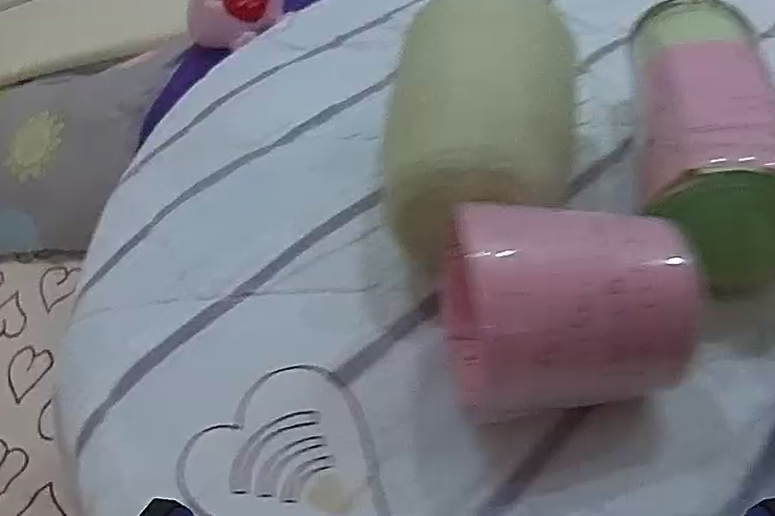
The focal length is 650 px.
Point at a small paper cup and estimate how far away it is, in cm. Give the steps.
Pixel: (564, 307)
Endpoints: (567, 406), (573, 211)
Size in the image = √((573 - 567)² + (406 - 211)²) = 195 px
Actual size ≈ 5.5 cm
Depth = focal length · actual size / size in the image = 650 · 5.5 / 195 = 18.3 cm
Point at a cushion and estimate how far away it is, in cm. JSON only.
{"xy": [20, 169], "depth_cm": 81.6}
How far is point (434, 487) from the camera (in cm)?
19.0
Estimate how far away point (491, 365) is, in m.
0.169
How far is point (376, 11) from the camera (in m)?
0.382
